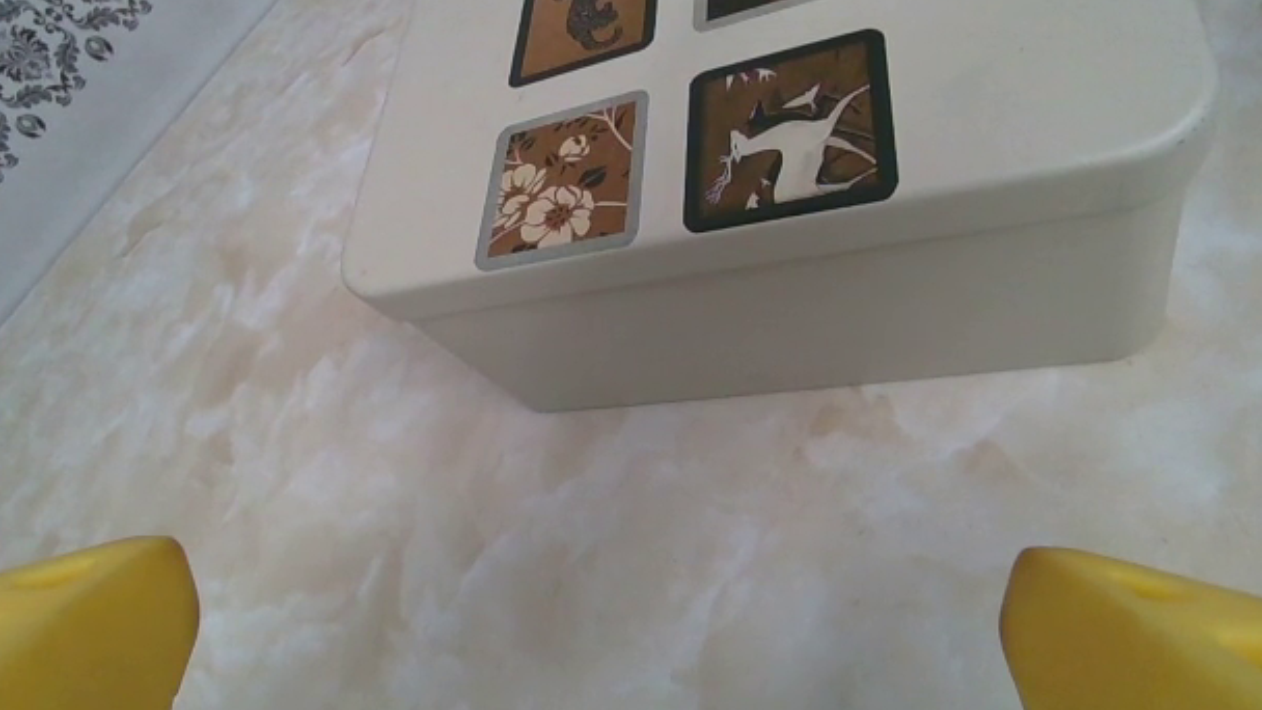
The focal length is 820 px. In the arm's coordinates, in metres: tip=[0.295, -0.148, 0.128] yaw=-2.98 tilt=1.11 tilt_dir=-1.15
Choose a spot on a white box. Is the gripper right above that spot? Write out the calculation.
White box: at (810, 283)
Where the gripper would land: (833, 708)
Gap right in the image ~ 0.020 m, after correcting for the viewing angle (in raw pixels, the point is left of the landing spot)
Gap up in the image ~ 0.070 m
Image right, in the arm's axes = (cos(yaw), sin(yaw)) = (cos(-2.98), sin(-2.98)) = (-0.987, -0.161)
Image up, in the arm's axes = (-sin(yaw), cos(yaw)) = (0.161, -0.987)
Move = gap right * image right + gap up * image up = 0.020 * (-0.987, -0.161) + 0.070 * (0.161, -0.987) = (-0.008, -0.072) m
Target = tip + move = (0.295, -0.148) + (-0.008, -0.072) = (0.287, -0.220) m
Length of the move = sqrt((-0.008)**2 + (-0.072)**2) = 0.072 m
Lined up (within 0.02 m)? 0.072 >= 0.02, so no
